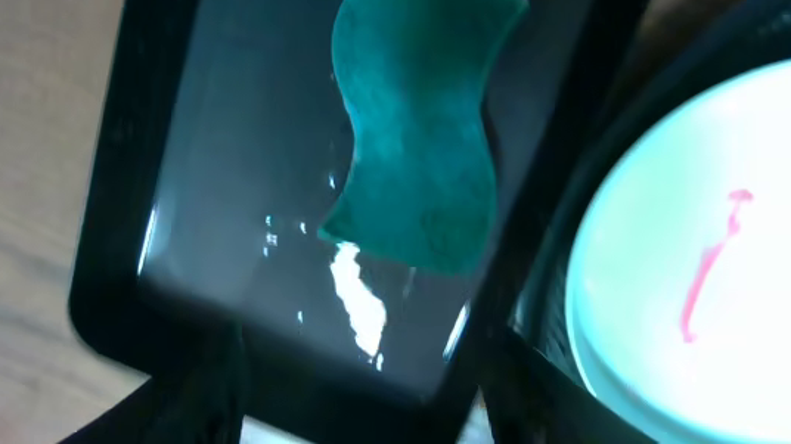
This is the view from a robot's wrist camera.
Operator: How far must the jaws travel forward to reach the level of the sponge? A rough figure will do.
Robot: That'd be 109 mm.
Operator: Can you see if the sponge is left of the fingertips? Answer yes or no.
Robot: no
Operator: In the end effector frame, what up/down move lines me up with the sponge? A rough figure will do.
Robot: Target offset 10 mm up.
